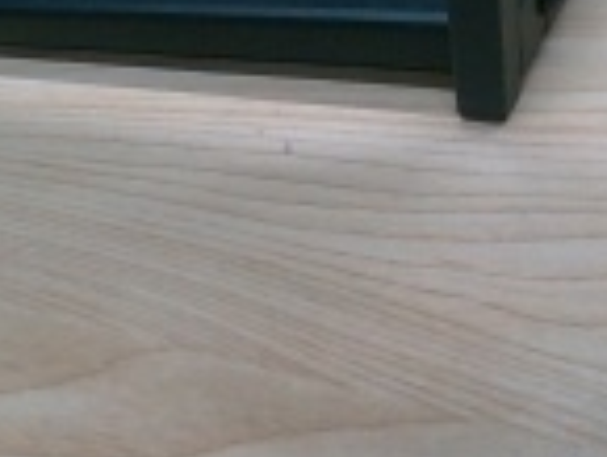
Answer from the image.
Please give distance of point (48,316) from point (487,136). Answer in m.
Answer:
Roughly 0.067 metres.
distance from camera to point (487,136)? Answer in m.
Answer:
It's roughly 0.132 metres from the lens.
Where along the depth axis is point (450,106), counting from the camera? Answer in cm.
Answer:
I'd estimate 13.9 centimetres.
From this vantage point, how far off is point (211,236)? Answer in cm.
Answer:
Its depth is about 13.0 centimetres.
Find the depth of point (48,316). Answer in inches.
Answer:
Its depth is about 4.9 inches.
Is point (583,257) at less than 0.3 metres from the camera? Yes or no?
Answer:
yes
